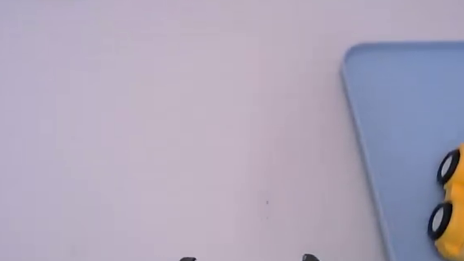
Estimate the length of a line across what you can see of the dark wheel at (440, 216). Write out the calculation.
Real size ≈ 2.7 cm
Edges: (431, 237), (448, 202)
Size in pixels = √((448 - 431)² + (237 - 202)²) = 39 px
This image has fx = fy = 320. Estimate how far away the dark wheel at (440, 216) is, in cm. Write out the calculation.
Distance = focal length · real size / size in pixels = 320 · 2.7 / 39 = 22.2 cm
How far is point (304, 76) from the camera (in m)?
0.33
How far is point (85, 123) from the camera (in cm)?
30.2
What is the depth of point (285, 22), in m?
0.38
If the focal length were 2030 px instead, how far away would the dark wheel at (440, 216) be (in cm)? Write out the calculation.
Distance = focal length · real size / size in pixels = 2030 · 2.7 / 39 = 140.5 cm
